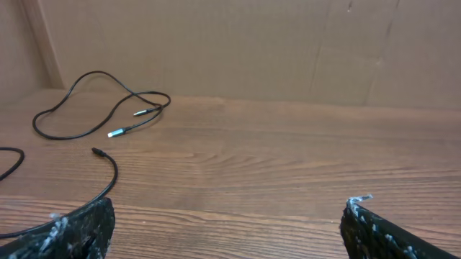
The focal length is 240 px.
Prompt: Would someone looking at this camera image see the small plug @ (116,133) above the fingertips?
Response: yes

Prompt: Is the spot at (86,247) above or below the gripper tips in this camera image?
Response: below

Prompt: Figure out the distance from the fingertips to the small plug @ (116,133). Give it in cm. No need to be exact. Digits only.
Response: 41

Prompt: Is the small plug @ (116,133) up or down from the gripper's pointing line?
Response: down

